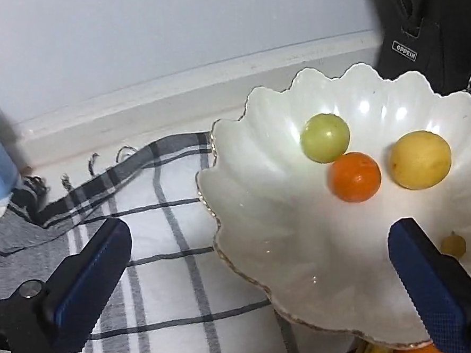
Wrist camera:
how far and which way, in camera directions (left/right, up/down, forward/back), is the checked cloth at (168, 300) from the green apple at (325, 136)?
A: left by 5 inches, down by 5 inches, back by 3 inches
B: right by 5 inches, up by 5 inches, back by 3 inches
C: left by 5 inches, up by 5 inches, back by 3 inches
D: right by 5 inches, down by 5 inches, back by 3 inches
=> A
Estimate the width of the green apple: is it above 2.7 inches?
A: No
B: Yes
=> A
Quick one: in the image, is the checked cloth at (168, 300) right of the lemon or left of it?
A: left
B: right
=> A
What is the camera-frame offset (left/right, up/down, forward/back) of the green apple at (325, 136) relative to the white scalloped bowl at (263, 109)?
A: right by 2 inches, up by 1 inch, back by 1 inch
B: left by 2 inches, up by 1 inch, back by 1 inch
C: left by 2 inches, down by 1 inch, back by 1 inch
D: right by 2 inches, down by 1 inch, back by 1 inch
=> D
